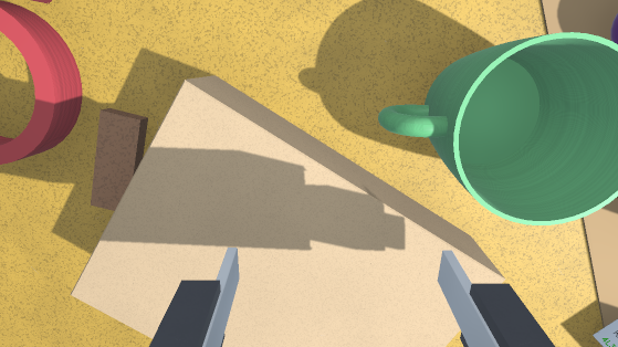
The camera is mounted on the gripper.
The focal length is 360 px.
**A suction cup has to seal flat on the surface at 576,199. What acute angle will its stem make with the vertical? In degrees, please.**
88°.

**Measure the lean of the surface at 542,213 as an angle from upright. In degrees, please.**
1°.

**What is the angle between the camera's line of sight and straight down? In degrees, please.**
18°.

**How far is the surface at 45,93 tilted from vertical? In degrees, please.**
90°.

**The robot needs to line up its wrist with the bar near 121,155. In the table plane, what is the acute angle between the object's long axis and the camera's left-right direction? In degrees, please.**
76°.

